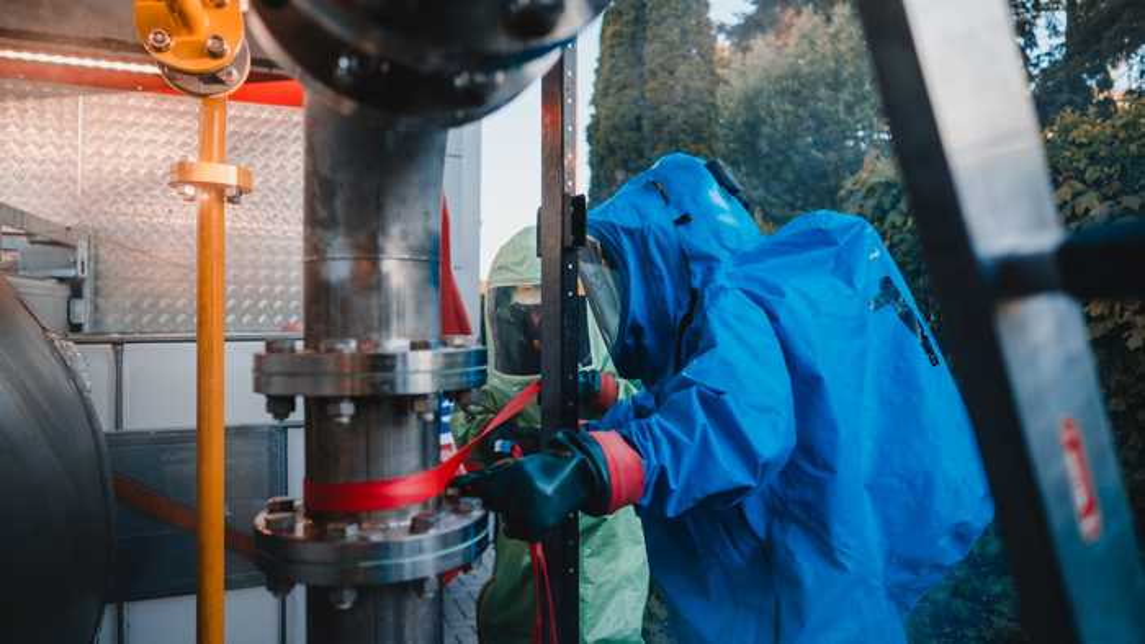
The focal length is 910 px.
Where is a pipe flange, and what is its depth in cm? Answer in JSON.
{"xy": [370, 373], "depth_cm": 104.5}
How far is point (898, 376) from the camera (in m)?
1.800
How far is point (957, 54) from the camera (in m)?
0.735
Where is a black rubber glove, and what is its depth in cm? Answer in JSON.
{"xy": [543, 486], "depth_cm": 130.7}
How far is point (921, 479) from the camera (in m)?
1.742
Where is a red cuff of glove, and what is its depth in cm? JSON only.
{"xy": [620, 469], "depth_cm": 138.8}
